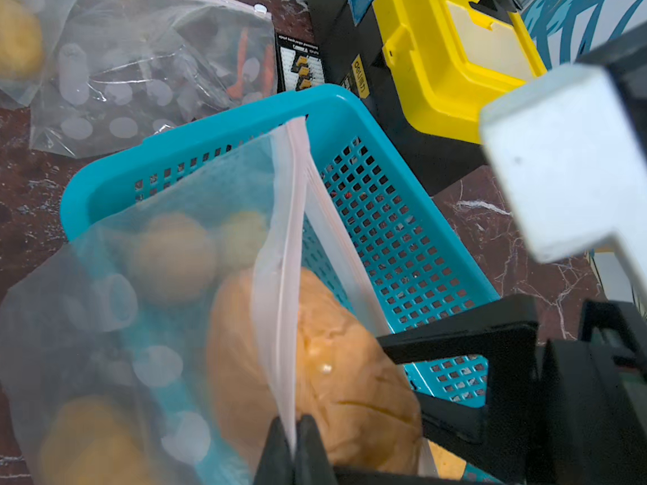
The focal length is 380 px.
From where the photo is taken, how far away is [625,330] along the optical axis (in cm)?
12.9

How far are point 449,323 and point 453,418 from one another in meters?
0.04

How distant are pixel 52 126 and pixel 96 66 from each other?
3.09 inches

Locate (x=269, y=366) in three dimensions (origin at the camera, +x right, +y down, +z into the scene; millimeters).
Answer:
(-14, 29, 97)

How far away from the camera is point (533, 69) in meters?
0.38

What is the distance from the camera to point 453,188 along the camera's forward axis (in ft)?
1.81

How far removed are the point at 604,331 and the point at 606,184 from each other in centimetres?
9.3

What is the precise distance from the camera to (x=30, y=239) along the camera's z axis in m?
0.27

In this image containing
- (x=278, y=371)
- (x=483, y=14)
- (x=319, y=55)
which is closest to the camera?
(x=278, y=371)

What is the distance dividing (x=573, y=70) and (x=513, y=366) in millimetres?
108

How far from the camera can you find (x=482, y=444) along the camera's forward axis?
0.520 feet

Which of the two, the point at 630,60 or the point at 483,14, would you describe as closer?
the point at 630,60

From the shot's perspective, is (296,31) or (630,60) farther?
(296,31)

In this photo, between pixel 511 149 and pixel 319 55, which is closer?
pixel 511 149

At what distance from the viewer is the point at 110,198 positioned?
0.737ft

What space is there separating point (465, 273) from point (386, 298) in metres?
0.09

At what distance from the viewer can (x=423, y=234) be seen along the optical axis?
0.35 meters

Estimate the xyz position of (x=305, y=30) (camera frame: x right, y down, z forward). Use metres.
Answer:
(-0.027, -0.282, 0.518)

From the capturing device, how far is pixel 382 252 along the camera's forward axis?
0.38 meters

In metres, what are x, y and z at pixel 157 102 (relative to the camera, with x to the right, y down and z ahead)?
(-0.168, -0.132, 0.359)

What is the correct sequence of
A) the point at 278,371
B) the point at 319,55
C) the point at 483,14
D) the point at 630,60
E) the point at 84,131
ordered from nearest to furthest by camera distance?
the point at 630,60 → the point at 278,371 → the point at 84,131 → the point at 483,14 → the point at 319,55

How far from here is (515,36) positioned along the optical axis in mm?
391

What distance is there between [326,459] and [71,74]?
0.39m
